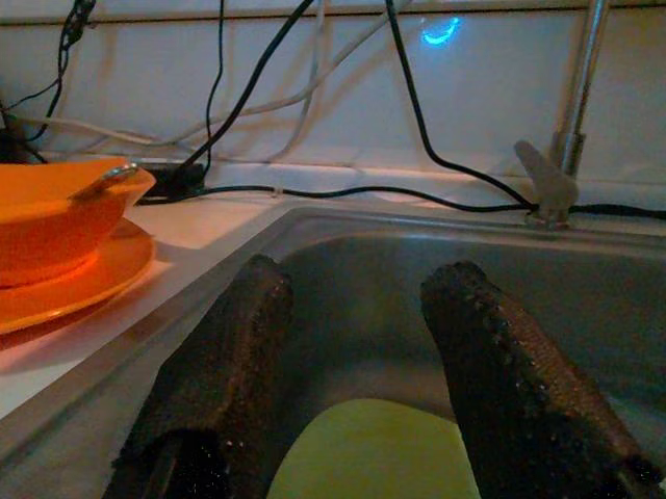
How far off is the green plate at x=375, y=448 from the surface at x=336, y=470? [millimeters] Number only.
38

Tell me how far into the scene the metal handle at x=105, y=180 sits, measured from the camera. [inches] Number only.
9

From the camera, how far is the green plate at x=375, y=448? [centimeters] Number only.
34

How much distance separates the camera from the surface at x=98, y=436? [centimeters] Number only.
16

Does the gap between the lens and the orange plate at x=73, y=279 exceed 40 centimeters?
No.

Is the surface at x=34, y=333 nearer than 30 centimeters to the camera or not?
Yes.

